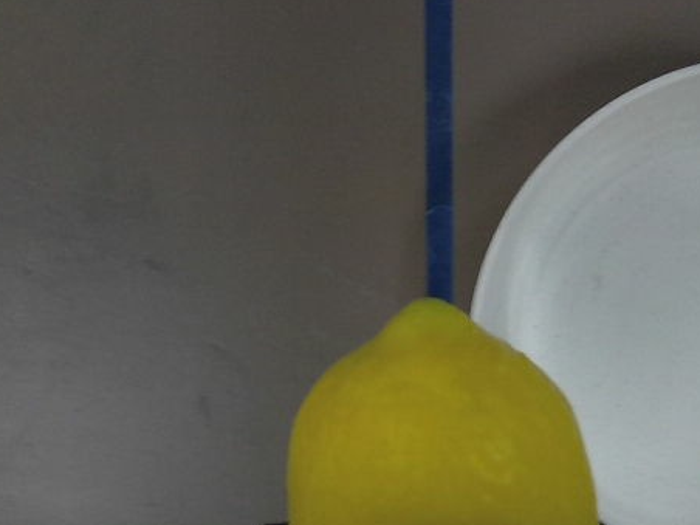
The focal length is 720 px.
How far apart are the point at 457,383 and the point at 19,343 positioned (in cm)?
21.3

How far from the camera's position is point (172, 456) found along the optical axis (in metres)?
0.287

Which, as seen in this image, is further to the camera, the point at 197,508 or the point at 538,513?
the point at 197,508

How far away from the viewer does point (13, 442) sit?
28.8 centimetres

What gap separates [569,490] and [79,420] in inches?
8.52

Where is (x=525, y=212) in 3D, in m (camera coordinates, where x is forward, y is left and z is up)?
(0.250, -0.061, 0.017)

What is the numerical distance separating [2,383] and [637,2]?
0.278m

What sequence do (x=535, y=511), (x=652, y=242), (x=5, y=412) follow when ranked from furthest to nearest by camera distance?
1. (x=5, y=412)
2. (x=652, y=242)
3. (x=535, y=511)

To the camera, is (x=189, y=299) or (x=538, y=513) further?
(x=189, y=299)

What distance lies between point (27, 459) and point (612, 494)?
232 mm

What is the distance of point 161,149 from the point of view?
27.2cm

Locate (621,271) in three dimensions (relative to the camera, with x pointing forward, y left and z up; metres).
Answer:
(0.266, -0.102, -0.003)

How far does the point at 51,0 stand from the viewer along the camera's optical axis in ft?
0.878

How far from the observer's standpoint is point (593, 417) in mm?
272

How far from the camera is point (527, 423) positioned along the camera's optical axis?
5.08 inches

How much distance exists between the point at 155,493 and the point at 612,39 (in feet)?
0.808

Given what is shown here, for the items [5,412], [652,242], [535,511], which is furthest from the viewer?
[5,412]

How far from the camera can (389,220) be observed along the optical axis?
0.272 metres

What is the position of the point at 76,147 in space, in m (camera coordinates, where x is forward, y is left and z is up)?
(0.273, 0.101, 0.042)

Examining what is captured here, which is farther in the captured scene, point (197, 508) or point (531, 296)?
point (197, 508)

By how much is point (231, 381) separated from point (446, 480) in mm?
170

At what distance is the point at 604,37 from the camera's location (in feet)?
0.856

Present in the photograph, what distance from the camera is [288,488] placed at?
0.145 meters
